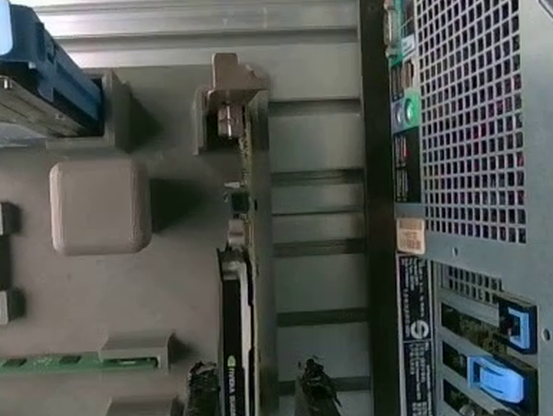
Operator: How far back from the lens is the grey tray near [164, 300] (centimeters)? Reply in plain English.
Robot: It's roughly 30.6 centimetres from the lens.
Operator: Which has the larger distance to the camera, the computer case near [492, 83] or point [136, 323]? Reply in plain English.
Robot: I think point [136, 323].
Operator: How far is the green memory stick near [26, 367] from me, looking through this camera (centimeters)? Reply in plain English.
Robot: It's about 27.5 centimetres away.
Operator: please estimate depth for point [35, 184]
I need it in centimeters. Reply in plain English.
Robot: About 29.6 centimetres from the camera.
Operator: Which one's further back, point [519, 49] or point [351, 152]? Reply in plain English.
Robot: Point [351, 152], it's more distant.
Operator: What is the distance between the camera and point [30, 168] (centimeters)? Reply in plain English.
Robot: I'd say 29.6 centimetres.
